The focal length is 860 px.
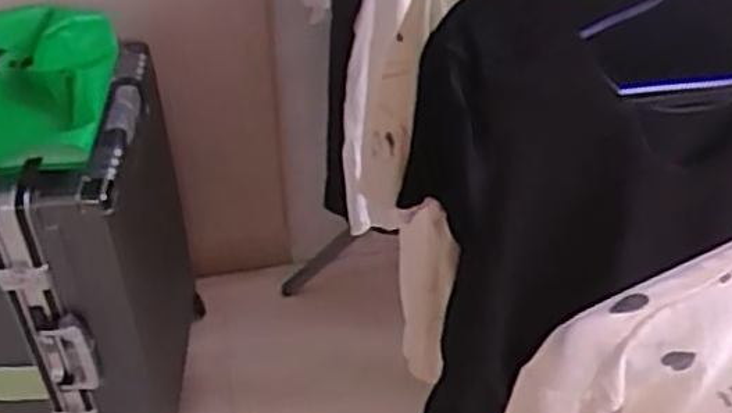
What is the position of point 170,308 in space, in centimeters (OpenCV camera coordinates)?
(-36.2, 18.7, 159.3)

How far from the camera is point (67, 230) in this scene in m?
1.109

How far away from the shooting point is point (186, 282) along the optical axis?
158.4cm

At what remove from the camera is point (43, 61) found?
3.818 ft

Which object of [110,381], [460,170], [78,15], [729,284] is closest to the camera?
[729,284]

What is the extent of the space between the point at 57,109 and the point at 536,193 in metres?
0.700

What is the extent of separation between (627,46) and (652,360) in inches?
14.24

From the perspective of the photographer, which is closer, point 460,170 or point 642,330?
point 642,330

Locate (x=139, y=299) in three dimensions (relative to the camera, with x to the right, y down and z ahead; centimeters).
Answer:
(-41.0, 16.8, 156.0)

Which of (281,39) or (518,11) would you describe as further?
(281,39)

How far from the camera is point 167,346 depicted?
161.6 centimetres

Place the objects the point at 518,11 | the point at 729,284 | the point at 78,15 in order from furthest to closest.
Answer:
the point at 78,15 > the point at 518,11 > the point at 729,284

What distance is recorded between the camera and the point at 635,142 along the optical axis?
28.64 inches

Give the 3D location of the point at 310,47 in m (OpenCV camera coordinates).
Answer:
(-0.086, -0.244, 1.328)

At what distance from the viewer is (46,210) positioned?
1087mm

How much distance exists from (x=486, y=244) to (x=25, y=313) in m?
0.712

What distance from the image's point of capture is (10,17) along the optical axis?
3.762ft

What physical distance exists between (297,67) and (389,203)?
565 mm

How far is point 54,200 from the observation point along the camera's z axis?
108.5 cm

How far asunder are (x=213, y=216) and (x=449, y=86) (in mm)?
1121

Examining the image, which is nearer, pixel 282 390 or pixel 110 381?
pixel 110 381

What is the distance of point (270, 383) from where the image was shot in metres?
1.664

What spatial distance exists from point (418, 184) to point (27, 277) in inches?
23.50
